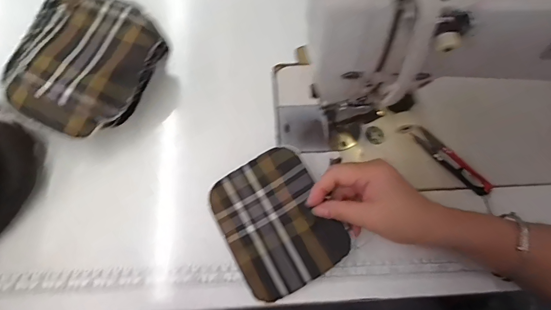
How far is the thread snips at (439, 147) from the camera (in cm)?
44.3
